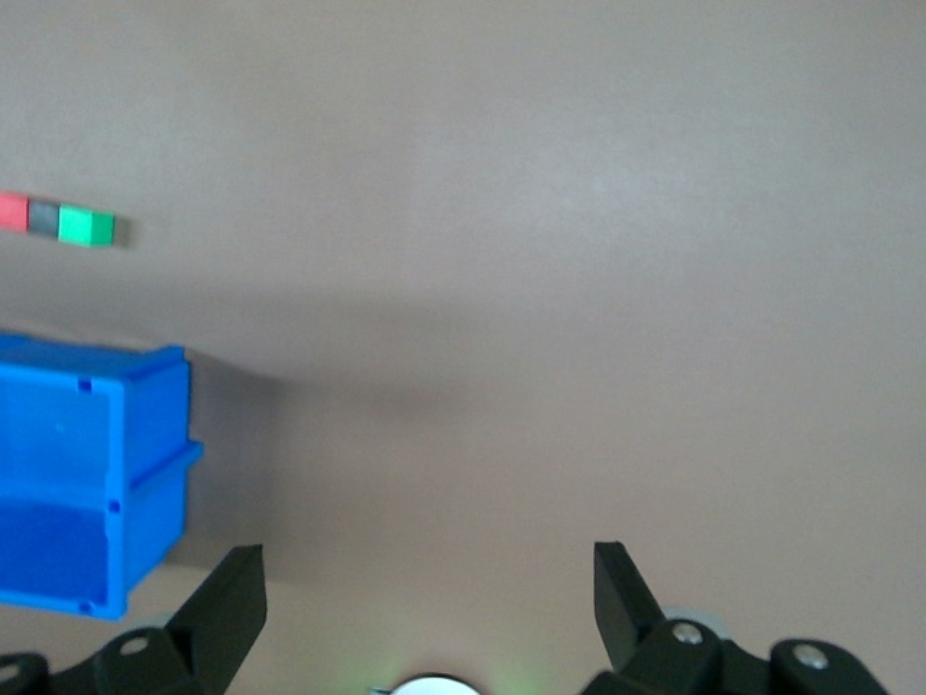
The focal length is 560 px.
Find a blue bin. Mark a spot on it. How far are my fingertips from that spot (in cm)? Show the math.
Where the fingertips would meet: pixel (429, 553), depth ≈ 16.4 cm
Blue bin: pixel (97, 452), depth ≈ 67.7 cm
Ahead = object depth - fingertip depth = 67.7 - 16.4 = 51.3 cm
Right of the fingertips ≈ -43.9 cm
Down from the fingertips ≈ 6.6 cm
Total distance = sqrt(ahead^2 + right^2 + down^2) = sqrt(51.3^2 + (-43.9)^2 + 6.6^2) = 67.8 cm
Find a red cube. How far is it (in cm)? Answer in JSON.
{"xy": [15, 206], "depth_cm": 58.8}
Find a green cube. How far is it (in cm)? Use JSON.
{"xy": [84, 228], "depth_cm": 58.7}
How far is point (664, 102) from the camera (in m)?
0.558
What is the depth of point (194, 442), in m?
0.668
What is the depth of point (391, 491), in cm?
66.6
